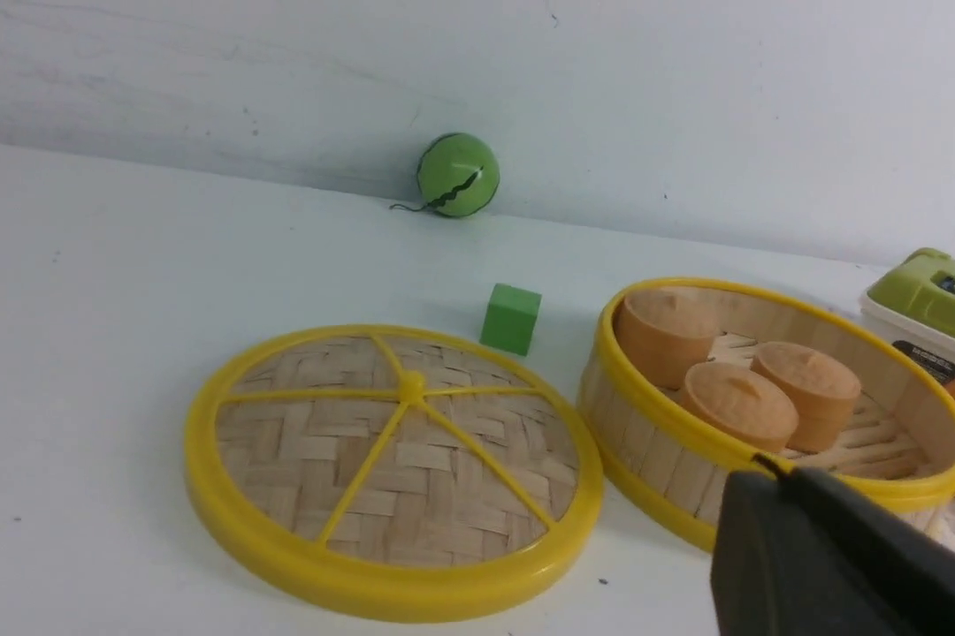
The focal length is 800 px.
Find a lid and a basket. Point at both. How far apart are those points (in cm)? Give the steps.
Lid: pixel (393, 464), depth: about 38.7 cm
Basket: pixel (649, 438), depth: about 42.9 cm
Gap in the image plane: about 13.4 cm
Depth gap = 42.9 - 38.7 = 4.2 cm
Total distance = sqrt(gap in the image plane^2 + depth gap^2) = sqrt(13.4^2 + 4.2^2) = 14.0 cm
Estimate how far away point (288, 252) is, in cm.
62.6
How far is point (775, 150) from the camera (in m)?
0.812
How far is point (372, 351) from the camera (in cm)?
46.8
